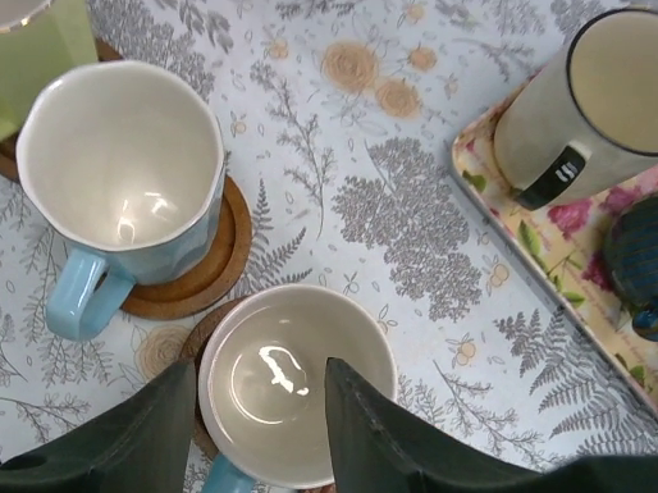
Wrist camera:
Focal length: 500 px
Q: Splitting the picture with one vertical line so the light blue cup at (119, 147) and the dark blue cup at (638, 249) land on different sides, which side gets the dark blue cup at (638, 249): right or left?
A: right
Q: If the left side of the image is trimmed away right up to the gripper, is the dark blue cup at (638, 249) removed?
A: no
